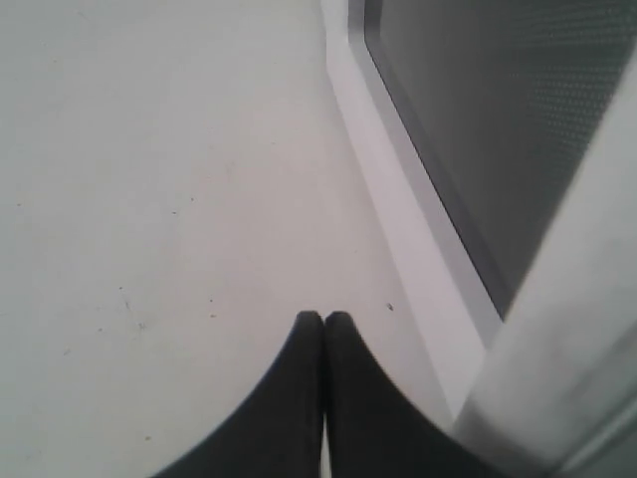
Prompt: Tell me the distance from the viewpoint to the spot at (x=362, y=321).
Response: 24.7 cm

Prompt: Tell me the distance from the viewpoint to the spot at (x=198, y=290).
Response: 26.0 cm

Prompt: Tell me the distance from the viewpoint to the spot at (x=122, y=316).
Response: 24.7 cm

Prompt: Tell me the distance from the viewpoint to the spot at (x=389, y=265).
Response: 27.5 cm

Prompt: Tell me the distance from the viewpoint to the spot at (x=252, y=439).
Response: 6.7 cm

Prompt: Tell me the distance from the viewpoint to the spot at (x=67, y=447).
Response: 20.1 cm

